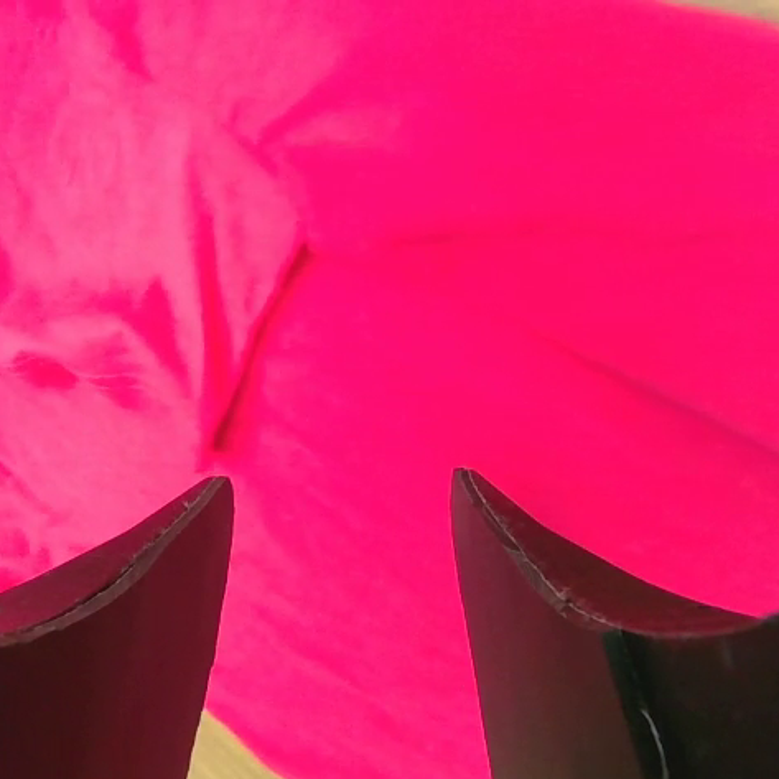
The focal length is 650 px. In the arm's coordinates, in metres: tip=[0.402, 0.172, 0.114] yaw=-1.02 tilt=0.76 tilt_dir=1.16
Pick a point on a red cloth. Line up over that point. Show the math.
Red cloth: pixel (338, 254)
Going straight down, the gripper lands at: (459, 402)
Gap right in the picture ≈ -0.043 m
Gap up in the picture ≈ 0.047 m
Picture right, in the arm's axes = (cos(yaw), sin(yaw)) = (cos(-1.02), sin(-1.02)) = (0.523, -0.852)
Picture up, in the arm's axes = (-sin(yaw), cos(yaw)) = (0.852, 0.523)
Move = gap right · picture right + gap up · picture up = -0.043 · (0.523, -0.852) + 0.047 · (0.852, 0.523) = (0.018, 0.061) m
Goal = tip + move = (0.402, 0.172) + (0.018, 0.061) = (0.420, 0.233) m
Length of the move = √(0.018² + 0.061²) = 0.064 m
Already lined up (within 0.02 m)? 0.064 ≥ 0.02, so no
